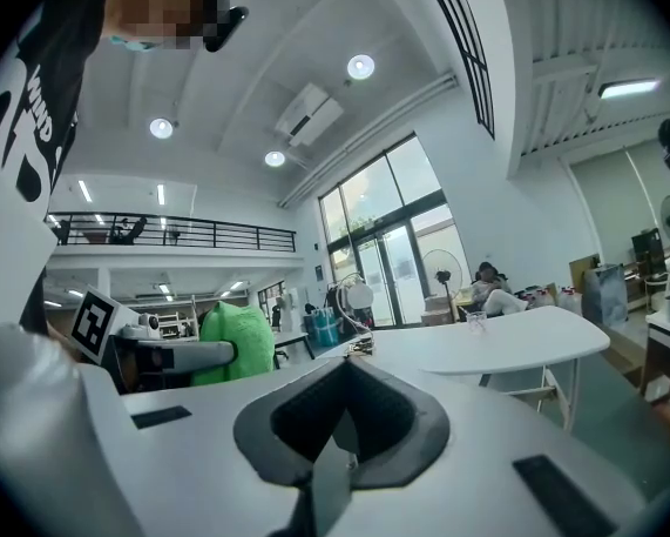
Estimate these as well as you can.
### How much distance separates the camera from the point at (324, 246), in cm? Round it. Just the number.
565

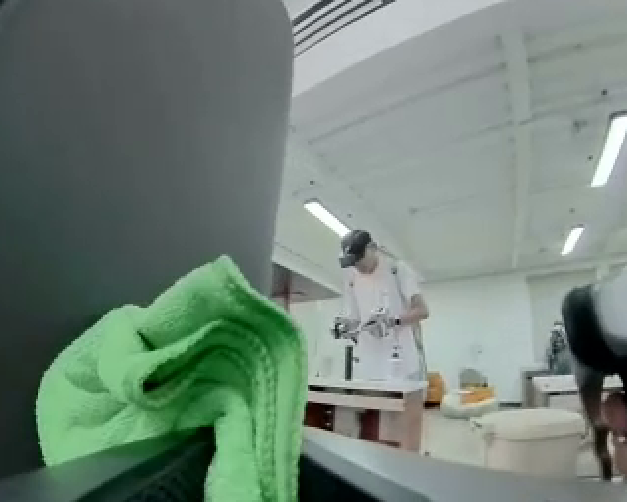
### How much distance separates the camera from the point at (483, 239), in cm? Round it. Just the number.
515

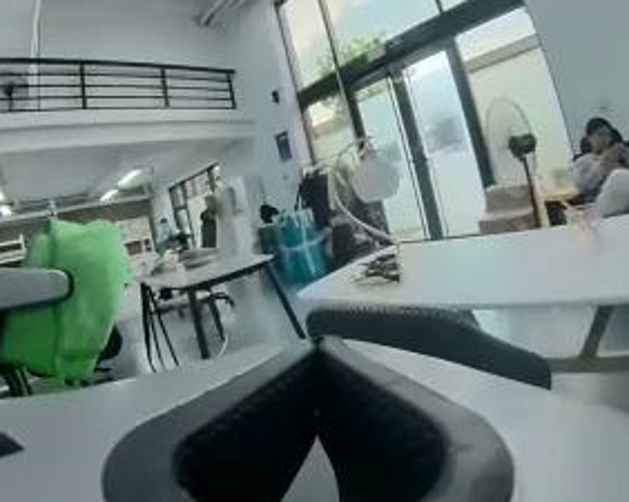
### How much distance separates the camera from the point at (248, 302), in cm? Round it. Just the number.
428

